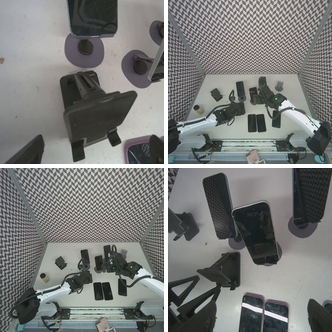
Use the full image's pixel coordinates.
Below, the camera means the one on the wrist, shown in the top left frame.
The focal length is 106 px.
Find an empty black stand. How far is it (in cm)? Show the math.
Pixel: (96, 117)
Endpoints: (63, 120), (133, 103)
Apparent size = sqrt((133 - 63)^2 + (120 - 103)^2) = 72 px
Actual size ≈ 6.9 cm
Distance from the camera = focal length * actual size / apparent size = 106 * 6.9 / 72 = 10.2 cm
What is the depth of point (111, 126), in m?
0.134
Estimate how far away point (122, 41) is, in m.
0.261
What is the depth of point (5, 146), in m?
0.152
